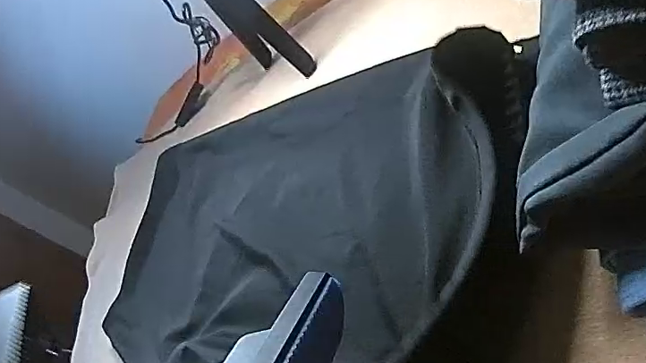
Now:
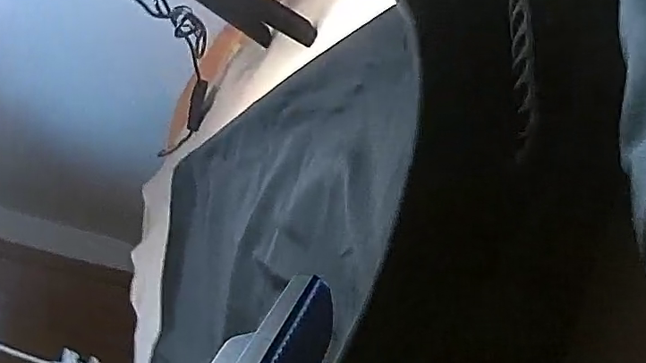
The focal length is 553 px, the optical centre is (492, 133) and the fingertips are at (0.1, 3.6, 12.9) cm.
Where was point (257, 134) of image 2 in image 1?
[247, 138]
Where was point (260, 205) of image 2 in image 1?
[246, 198]
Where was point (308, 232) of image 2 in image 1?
[293, 223]
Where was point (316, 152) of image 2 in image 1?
[304, 160]
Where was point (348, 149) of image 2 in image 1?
[337, 162]
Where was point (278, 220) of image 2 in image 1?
[264, 212]
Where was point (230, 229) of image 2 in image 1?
[212, 215]
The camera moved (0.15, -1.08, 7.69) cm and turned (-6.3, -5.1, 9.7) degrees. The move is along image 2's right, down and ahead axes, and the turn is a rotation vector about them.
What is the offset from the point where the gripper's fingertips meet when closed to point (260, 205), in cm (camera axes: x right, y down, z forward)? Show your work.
In image 1: (246, 198)
Lens distortion: too large to triangulate
Estimated depth: about 27.6 cm
Right of the camera: about -12.4 cm
Down from the camera: about 3.8 cm
From the fingertips = (right, down, depth) - fingertips = (-12.4, 3.8, 27.6) - (0.1, 3.6, 12.9) = (-12.5, 0.2, 14.7) cm
If I closed now, would that point be between the fingertips? no
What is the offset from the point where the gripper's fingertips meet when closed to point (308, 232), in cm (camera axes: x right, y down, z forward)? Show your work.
In image 1: (293, 223)
Lens distortion: too large to triangulate
Estimated depth: about 22.5 cm
Right of the camera: about -7.9 cm
Down from the camera: about 4.2 cm
From the fingertips = (right, down, depth) - fingertips = (-7.9, 4.2, 22.5) - (0.1, 3.6, 12.9) = (-8.0, 0.6, 9.6) cm
If I closed now, would that point be between the fingertips? no
